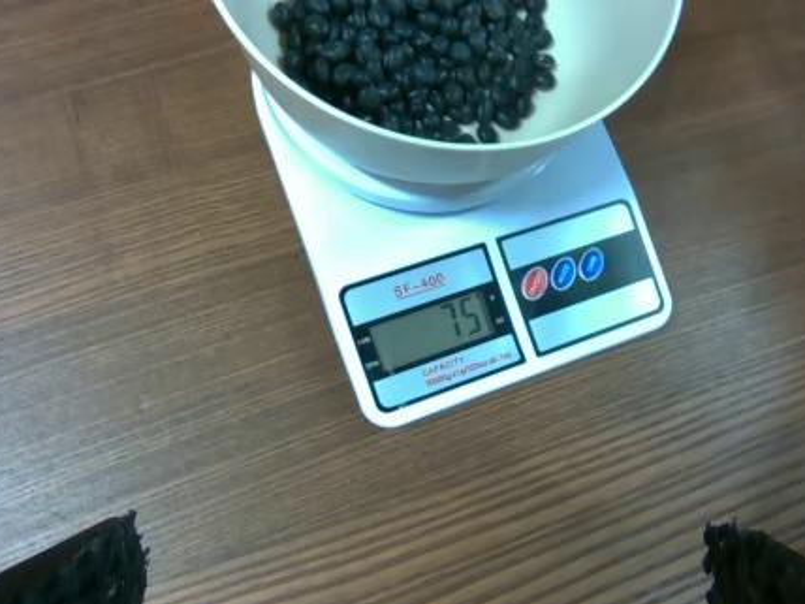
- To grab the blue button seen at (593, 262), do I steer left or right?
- Right.
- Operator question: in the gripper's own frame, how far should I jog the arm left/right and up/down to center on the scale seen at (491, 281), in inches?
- Right 0.9 inches, then down 0.9 inches.
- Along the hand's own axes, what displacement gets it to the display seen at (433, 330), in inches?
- Left 0.1 inches, then down 1.5 inches, then forward 6.5 inches.
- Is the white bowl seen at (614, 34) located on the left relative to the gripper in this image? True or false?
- False.
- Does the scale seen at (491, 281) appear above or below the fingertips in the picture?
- Above.
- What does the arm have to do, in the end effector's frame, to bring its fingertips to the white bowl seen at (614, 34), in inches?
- Right 2.7 inches, then up 3.0 inches, then forward 7.8 inches.
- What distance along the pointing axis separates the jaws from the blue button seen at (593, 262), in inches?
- 7.6 inches.
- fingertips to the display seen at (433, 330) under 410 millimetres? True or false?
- True.
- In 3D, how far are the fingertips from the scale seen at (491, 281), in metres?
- 0.183 metres.
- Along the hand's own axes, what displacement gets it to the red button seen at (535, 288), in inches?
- Right 1.6 inches, then down 1.0 inches, then forward 7.2 inches.
